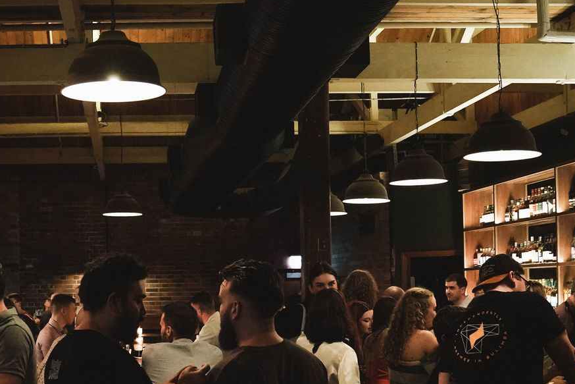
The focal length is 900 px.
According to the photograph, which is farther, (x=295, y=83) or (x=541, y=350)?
(x=295, y=83)

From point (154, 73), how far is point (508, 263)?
1948 mm

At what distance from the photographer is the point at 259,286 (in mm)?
2633

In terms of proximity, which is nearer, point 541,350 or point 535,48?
point 541,350

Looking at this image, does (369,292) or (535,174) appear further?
(535,174)

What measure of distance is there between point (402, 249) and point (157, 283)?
15.1 feet

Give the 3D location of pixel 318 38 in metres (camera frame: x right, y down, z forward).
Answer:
(0.12, -0.65, 3.92)

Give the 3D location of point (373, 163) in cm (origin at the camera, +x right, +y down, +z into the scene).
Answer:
(96, -32, 1061)

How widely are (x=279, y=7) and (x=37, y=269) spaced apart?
40.4 ft

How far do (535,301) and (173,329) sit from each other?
64.5 inches

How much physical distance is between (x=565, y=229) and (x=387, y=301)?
495 centimetres

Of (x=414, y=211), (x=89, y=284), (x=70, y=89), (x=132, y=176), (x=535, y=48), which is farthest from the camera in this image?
(x=132, y=176)

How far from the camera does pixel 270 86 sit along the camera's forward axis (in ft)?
15.6

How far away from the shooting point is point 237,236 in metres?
15.9

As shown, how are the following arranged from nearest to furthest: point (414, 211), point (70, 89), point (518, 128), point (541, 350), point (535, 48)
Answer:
1. point (541, 350)
2. point (70, 89)
3. point (518, 128)
4. point (535, 48)
5. point (414, 211)

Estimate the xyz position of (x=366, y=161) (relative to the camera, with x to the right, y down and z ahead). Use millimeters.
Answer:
(874, -346, 10562)

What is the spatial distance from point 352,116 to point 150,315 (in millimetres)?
4643

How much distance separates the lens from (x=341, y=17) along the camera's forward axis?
143 inches

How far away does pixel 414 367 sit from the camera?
4644mm

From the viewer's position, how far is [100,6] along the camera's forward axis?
7.09 m

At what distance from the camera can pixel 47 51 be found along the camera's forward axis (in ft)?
25.2

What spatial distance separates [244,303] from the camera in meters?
2.63

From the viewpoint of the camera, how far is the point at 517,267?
395 centimetres
